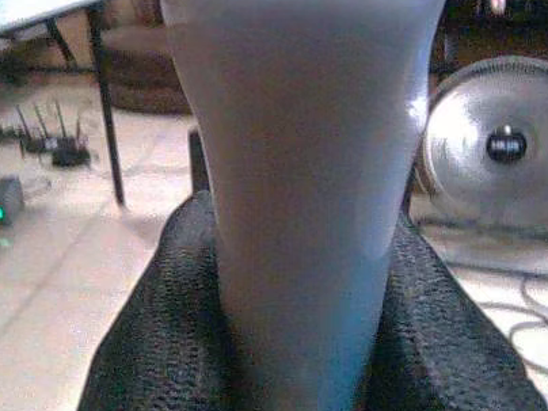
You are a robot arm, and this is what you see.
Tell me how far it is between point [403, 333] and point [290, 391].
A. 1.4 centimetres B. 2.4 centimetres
A.
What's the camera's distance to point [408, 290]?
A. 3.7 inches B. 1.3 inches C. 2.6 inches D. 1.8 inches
C.
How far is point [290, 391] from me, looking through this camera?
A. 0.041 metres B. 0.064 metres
B.
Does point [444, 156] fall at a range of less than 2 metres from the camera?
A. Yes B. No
A.
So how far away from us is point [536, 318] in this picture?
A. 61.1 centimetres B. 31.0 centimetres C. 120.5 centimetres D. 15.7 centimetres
C.
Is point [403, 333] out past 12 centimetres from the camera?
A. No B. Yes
A.
